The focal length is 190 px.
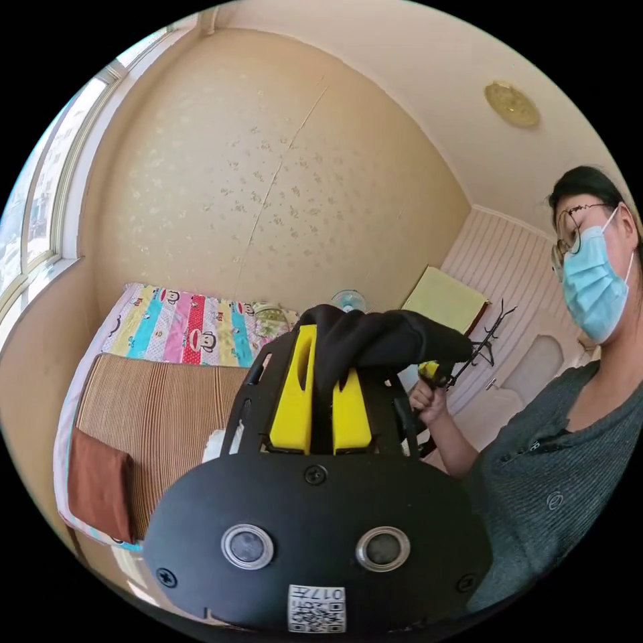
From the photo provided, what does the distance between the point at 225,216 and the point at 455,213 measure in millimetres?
2676

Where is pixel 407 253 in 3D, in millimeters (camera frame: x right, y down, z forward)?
(980, -891, 2025)

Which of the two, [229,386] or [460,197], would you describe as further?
[460,197]

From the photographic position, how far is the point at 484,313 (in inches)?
74.17

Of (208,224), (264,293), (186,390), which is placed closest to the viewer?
(186,390)

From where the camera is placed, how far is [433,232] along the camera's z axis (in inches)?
77.21

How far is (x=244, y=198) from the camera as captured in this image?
1.168 metres

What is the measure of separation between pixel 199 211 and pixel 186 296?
689 mm

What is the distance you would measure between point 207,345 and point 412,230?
2.269 metres

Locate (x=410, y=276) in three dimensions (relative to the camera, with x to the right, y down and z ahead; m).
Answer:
(1.118, -0.671, 2.268)

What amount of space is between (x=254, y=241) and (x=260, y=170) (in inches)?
22.99

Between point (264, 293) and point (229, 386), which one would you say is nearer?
point (229, 386)

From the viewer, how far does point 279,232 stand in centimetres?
143.5

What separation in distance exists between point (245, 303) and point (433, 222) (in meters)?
2.328

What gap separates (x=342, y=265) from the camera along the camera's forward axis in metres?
1.846

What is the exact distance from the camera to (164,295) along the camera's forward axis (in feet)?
3.793

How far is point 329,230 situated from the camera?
5.170 ft

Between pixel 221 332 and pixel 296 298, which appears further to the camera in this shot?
pixel 296 298

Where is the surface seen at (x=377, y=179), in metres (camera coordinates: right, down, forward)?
(0.486, -1.387, 1.402)

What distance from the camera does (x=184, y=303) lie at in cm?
121.9

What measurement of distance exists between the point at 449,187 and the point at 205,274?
283.9cm

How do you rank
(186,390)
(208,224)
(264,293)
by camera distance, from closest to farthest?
(186,390), (208,224), (264,293)

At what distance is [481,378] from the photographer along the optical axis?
1863 mm
